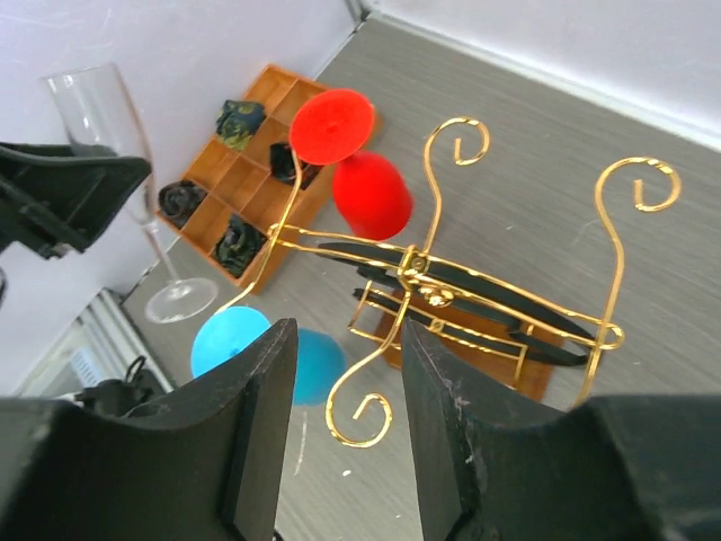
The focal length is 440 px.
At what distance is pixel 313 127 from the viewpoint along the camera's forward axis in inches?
15.06

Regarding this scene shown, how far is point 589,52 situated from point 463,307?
43.2cm

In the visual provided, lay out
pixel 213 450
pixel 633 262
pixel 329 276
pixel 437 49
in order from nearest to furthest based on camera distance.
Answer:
pixel 213 450 < pixel 633 262 < pixel 329 276 < pixel 437 49

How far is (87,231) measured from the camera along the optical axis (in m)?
0.320

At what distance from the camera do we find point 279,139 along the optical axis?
764mm

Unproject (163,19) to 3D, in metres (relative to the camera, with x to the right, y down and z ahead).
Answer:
(-0.282, -0.378, 0.648)

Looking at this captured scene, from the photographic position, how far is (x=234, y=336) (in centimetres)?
34.8

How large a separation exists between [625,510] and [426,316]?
0.508 meters

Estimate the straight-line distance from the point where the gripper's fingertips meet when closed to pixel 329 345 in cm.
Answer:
32.6

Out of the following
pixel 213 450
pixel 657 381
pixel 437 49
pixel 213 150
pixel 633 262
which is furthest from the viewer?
pixel 213 150

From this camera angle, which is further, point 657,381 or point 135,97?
point 135,97

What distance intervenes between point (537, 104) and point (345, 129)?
0.389m

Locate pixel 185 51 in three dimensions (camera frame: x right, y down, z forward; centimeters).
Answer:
(-26.7, -35.4, 69.2)

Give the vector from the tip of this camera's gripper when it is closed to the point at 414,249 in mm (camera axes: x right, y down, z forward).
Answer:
(42, -35, 150)

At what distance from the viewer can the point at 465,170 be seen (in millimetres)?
633

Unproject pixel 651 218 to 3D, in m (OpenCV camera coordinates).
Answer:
(0.352, -0.068, 0.519)

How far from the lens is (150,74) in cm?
67.8

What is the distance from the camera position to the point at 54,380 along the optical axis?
802 millimetres

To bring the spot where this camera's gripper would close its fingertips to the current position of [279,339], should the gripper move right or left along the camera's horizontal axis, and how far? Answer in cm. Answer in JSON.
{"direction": "left", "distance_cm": 1.8}

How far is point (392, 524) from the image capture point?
1.679 ft

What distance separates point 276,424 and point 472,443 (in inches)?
2.43

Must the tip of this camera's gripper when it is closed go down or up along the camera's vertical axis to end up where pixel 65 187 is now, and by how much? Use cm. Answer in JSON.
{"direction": "up", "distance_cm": 7.8}

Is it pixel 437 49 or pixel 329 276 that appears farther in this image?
pixel 437 49

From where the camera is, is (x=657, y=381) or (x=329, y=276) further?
(x=329, y=276)

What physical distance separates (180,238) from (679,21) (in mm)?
768

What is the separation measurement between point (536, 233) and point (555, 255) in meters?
0.037

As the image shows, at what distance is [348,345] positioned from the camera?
2.001 feet
